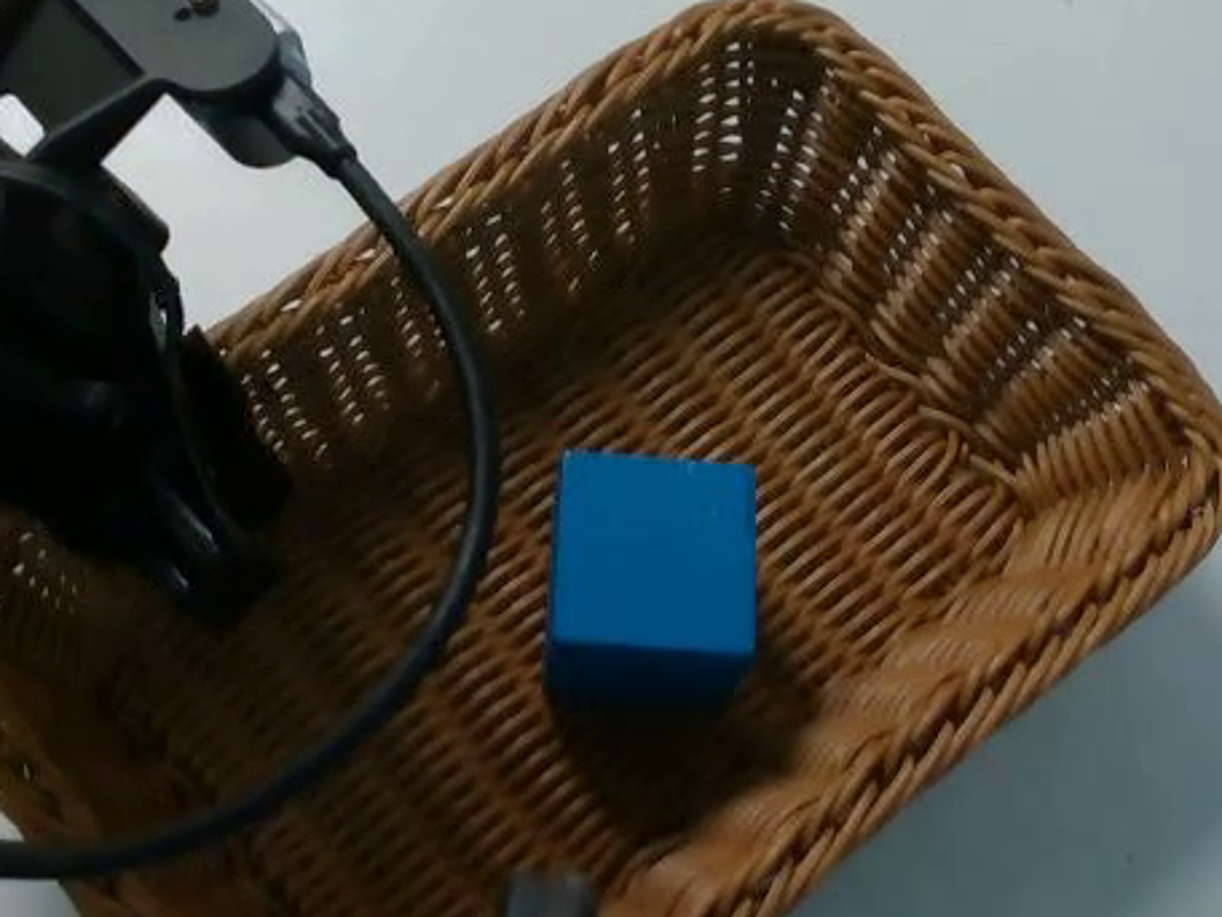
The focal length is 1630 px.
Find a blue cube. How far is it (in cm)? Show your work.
Location: (649, 628)
Edge pixels: (554, 576), (755, 591)
Span in the image = √((755 − 554)² + (591 − 576)²) = 202 px
Real span ≈ 4.9 cm
Depth = focal length × real span / span in the image = 1630 × 4.9 / 202 = 39.5 cm
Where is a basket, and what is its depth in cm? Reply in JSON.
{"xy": [732, 250], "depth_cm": 49.5}
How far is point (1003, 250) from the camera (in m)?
0.437
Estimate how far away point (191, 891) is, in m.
0.396
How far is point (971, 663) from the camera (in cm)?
40.0
